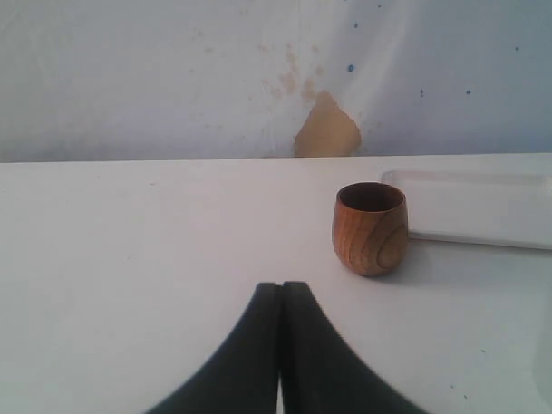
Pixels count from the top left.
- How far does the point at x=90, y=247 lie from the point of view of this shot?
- 50.8 cm.
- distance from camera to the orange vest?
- Can't see any orange vest.
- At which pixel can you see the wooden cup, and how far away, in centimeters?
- x=371, y=228, 39.9 cm
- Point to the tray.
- x=479, y=209
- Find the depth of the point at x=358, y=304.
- 40.6 cm.
